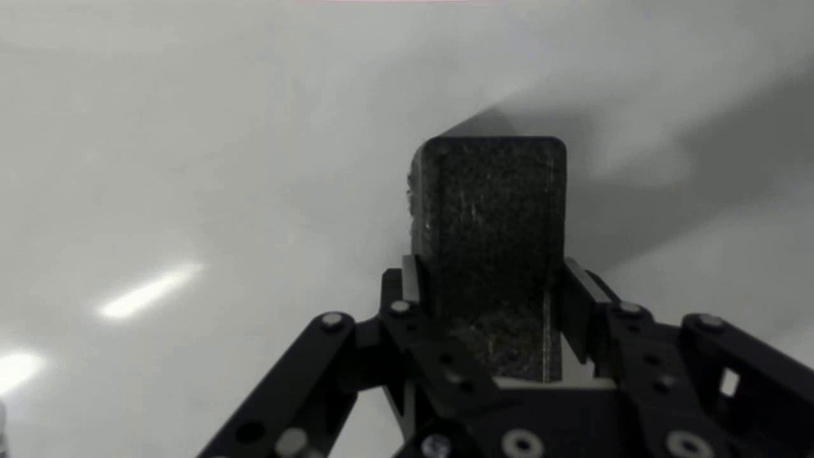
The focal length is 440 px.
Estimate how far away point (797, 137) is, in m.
0.185
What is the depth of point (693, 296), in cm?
19.1
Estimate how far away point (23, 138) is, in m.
0.154
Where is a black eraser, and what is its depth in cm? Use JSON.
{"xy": [493, 203], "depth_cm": 14.5}
